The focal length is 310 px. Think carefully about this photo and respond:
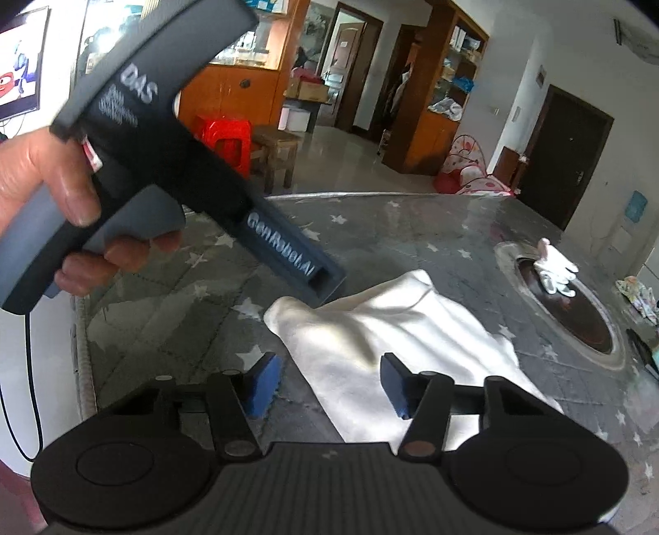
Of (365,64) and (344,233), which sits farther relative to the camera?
(365,64)

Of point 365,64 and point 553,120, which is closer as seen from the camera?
point 553,120

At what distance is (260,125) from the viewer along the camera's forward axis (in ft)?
6.146

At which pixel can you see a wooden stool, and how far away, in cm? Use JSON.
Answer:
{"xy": [278, 152], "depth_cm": 180.6}

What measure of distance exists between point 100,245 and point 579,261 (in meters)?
0.924

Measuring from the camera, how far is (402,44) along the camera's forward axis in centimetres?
337.6

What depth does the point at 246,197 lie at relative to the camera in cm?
10.1

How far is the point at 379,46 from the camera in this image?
361.6 cm

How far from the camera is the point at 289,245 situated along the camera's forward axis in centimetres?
11.1

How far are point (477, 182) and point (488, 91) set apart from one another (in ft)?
4.441

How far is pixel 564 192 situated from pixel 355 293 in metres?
4.558

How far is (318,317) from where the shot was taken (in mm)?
191

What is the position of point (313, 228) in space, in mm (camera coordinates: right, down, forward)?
(-18, -63, 335)

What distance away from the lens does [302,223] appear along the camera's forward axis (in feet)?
1.109

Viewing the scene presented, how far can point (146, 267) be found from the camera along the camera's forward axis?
0.222 metres

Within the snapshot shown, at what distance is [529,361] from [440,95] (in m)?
3.749

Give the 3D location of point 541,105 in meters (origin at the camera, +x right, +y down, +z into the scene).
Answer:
(2.999, -2.542, 2.965)

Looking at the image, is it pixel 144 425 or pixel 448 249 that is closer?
pixel 144 425
